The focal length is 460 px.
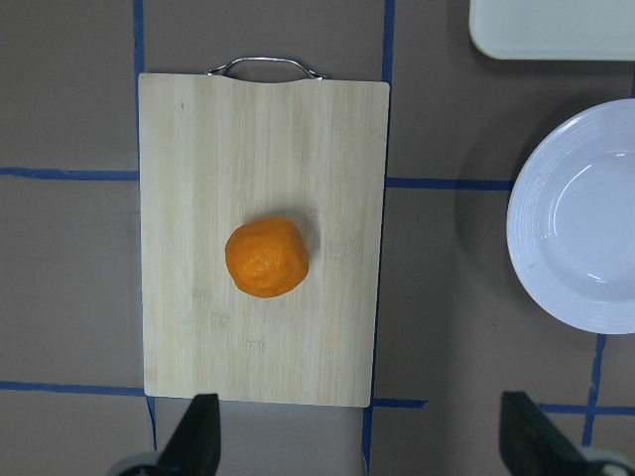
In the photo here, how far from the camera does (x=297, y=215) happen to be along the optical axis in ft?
1.526

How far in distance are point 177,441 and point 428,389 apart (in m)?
0.424

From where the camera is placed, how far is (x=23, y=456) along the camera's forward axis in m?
0.528

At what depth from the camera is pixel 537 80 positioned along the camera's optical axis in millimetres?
444

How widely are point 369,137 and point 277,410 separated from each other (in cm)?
30.9

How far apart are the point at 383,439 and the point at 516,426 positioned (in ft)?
1.347

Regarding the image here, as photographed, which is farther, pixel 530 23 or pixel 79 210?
pixel 79 210

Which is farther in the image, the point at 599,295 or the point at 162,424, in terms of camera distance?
the point at 162,424

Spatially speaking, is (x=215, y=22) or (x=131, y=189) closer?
(x=215, y=22)

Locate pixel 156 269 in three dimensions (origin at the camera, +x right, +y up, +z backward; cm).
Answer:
(-17.0, -3.0, -47.8)

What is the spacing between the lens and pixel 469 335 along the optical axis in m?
0.487

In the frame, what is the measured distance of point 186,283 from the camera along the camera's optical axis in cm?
47.9

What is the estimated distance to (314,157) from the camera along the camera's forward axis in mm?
455

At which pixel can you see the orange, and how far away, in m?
(265, 258), 0.401 m

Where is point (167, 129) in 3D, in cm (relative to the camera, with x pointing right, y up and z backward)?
(-15.2, 11.0, -45.6)

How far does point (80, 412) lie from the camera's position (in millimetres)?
516

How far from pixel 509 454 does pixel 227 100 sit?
399 mm

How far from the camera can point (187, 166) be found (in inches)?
18.14
